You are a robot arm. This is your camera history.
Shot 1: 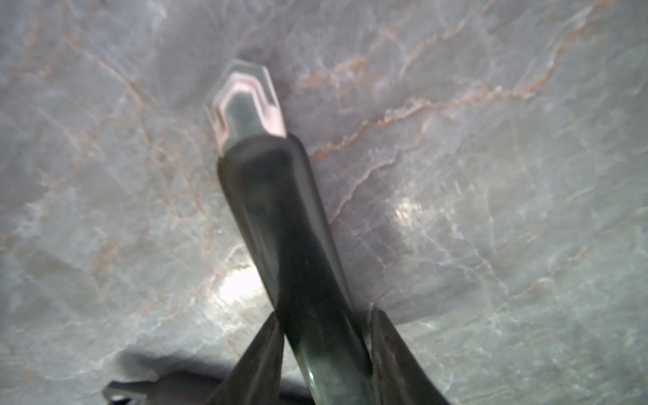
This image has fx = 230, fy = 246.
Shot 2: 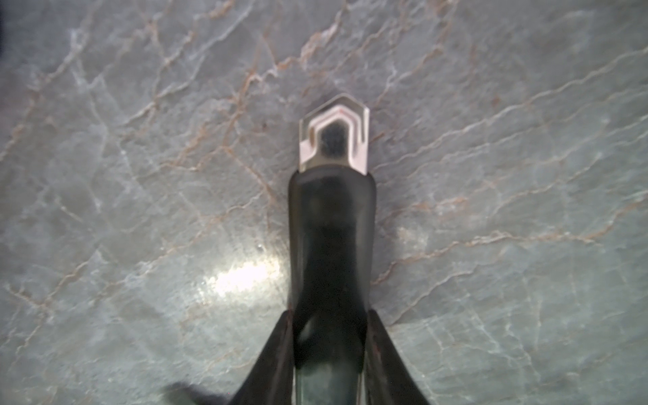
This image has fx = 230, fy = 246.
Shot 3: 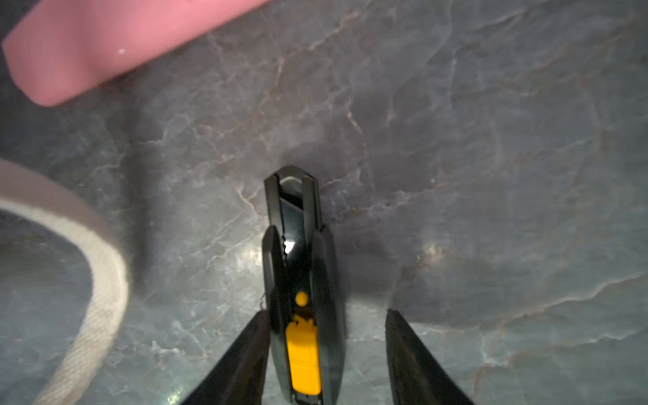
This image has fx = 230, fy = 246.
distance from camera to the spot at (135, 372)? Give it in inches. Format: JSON {"result_in": 5.6}
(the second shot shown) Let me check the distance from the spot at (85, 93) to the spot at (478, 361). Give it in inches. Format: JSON {"result_in": 7.0}
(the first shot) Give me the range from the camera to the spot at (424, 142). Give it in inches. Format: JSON {"result_in": 2.9}
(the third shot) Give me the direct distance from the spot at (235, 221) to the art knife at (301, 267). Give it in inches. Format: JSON {"result_in": 1.4}
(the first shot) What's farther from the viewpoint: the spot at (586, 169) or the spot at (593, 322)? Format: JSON {"result": "spot at (593, 322)"}
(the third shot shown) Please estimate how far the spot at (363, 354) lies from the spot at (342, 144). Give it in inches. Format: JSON {"result_in": 3.7}
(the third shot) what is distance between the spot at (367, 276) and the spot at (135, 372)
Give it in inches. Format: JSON {"result_in": 6.3}
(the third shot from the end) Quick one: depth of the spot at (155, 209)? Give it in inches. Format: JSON {"result_in": 3.2}
